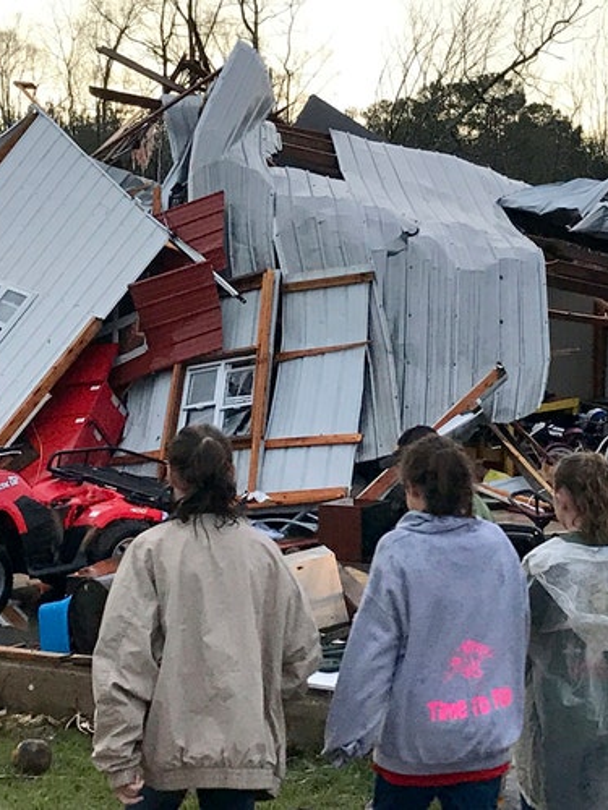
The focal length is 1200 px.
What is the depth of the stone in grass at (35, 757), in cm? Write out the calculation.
Edge pixels: (11, 757), (53, 757)
Physical size ≈ 18.9 cm
Apparent size = 53 − 11 = 42 px
Depth = focal length × physical size / apparent size = 1200 × 18.9 / 42 = 540.0 cm
